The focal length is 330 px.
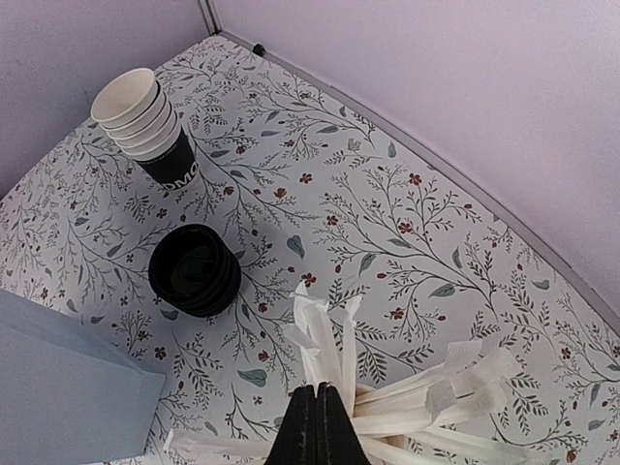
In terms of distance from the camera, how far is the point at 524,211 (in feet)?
1.22

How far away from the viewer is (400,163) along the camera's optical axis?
437 millimetres

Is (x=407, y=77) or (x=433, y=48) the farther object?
(x=407, y=77)

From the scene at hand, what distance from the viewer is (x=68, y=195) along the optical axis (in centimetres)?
49.0

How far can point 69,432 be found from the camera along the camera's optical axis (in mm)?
193

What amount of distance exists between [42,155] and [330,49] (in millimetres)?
706

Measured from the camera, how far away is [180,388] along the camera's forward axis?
0.33 metres

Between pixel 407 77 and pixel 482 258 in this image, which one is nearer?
pixel 482 258

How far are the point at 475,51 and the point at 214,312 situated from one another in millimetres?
400

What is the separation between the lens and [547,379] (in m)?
0.28

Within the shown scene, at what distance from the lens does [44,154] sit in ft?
1.99

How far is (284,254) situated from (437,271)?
0.595 feet

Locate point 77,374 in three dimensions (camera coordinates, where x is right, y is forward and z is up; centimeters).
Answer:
(-19.0, 20.4, -11.7)

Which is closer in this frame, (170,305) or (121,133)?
(121,133)

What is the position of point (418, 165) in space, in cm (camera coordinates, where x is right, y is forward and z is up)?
(14.6, 43.3, 8.9)

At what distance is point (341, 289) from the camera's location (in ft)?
1.20

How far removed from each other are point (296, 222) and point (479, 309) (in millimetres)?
243
